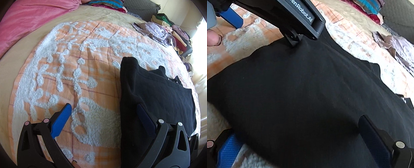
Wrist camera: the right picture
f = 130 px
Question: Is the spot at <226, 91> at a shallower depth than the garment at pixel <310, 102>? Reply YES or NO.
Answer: YES

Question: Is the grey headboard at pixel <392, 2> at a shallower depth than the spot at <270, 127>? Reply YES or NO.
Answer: NO

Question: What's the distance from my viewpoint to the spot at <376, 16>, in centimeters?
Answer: 127 centimeters

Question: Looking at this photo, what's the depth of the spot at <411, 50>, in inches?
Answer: 22 inches

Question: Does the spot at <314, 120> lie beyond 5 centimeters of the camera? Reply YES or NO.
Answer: YES

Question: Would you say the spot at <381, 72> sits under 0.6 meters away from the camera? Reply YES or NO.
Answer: YES

